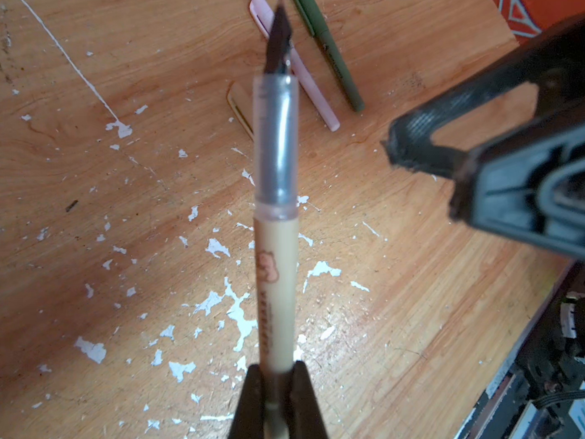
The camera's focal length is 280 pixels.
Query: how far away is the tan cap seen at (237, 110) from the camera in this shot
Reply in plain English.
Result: Around 238 mm.
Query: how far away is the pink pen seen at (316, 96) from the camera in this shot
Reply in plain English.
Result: Around 264 mm.
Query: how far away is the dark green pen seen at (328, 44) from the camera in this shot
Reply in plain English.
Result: Around 282 mm.
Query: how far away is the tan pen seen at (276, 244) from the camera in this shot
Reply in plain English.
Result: Around 71 mm.
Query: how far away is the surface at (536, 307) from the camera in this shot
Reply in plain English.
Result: Around 337 mm.
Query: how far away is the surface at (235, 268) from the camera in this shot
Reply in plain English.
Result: Around 212 mm.
